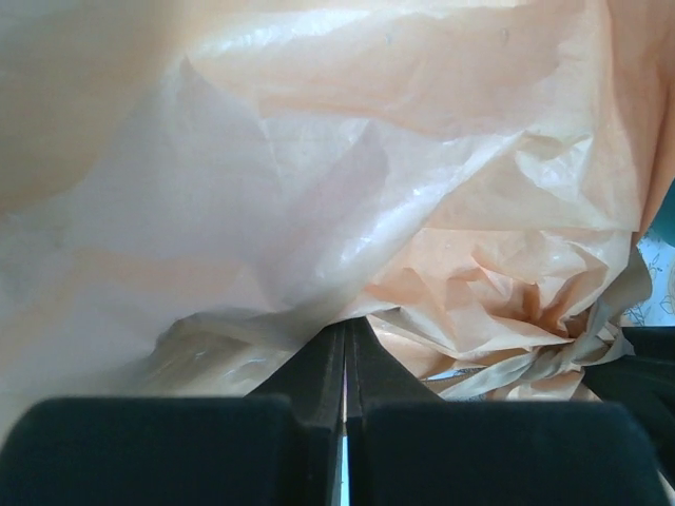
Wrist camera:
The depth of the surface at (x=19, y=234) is 121 millimetres.
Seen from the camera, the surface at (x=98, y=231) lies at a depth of 120 millimetres.
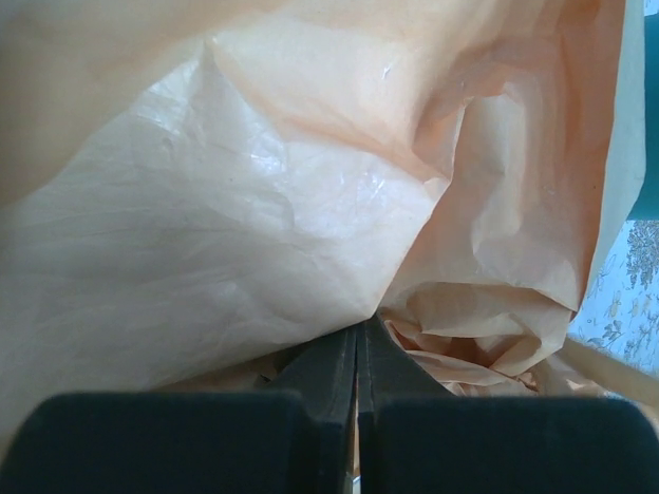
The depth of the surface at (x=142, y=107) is 75 millimetres.
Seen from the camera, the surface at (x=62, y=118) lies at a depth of 75 millimetres.
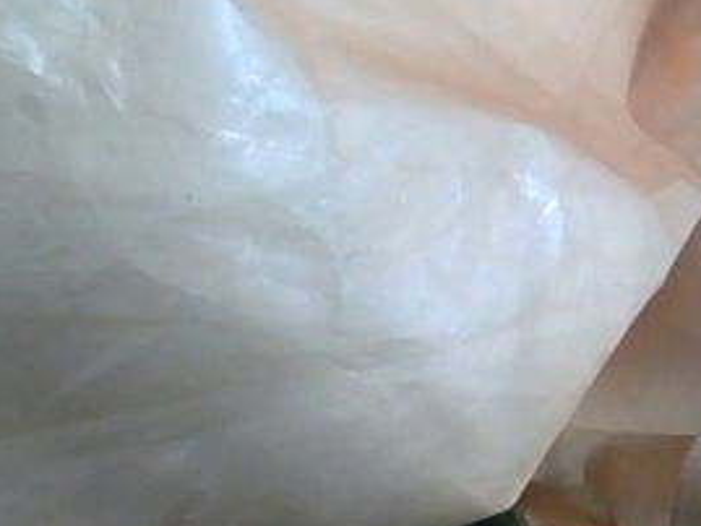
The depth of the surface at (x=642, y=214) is 103 millimetres.
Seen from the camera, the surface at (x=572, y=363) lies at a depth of 102 millimetres.
